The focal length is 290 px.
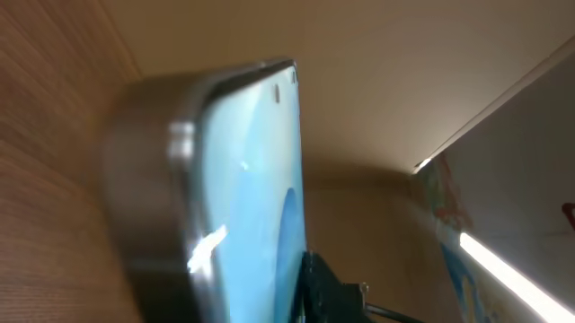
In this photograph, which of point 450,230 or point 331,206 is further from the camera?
point 450,230

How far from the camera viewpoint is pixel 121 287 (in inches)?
15.38

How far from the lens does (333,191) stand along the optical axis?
3.379ft

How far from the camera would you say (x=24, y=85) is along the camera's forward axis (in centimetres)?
24.5

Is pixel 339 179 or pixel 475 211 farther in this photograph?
pixel 475 211

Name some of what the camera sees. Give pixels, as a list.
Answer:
- phone [252, 206]

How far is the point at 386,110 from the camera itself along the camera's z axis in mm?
676

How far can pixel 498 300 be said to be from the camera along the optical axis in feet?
7.836

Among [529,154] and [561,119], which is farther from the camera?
[529,154]

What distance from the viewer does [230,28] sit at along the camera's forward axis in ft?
1.358

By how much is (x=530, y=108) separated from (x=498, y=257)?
1.325 m

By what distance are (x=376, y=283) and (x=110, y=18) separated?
93.9 centimetres

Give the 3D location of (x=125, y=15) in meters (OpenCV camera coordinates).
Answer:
(-0.215, -0.194, 0.381)

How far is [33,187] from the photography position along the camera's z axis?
0.820 ft

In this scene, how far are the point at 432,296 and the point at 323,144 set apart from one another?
1.989 ft

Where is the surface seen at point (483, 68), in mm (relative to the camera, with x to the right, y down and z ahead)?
(396, -190, 583)

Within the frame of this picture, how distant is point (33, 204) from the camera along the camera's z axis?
249mm

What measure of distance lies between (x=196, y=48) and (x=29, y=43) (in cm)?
21.9
